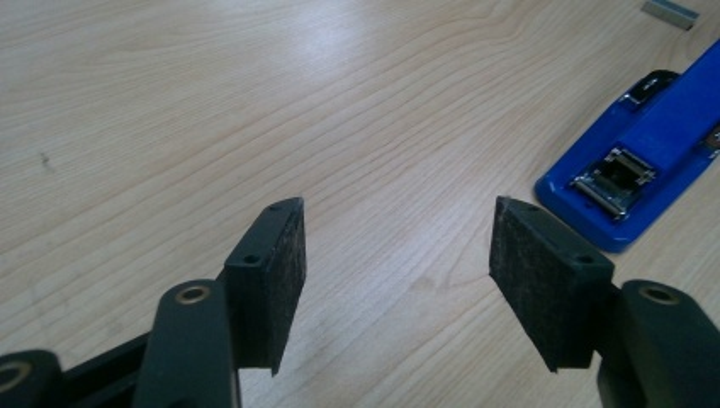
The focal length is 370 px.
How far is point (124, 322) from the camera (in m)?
0.145
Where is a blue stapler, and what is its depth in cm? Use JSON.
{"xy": [644, 152], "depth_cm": 15.8}
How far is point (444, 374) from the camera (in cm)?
14.1
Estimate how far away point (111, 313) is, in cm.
14.6
